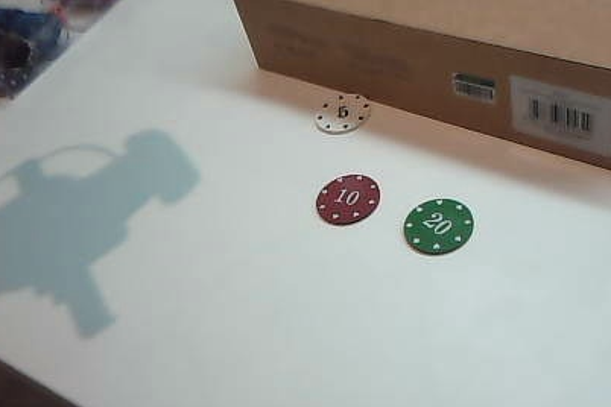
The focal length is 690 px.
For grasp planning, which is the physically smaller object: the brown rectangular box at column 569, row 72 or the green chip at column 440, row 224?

the green chip

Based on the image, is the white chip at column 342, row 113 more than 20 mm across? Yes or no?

yes

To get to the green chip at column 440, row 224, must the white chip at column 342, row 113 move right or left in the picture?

right

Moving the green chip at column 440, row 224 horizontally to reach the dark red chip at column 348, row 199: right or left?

left

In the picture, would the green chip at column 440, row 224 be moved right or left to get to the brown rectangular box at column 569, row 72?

right

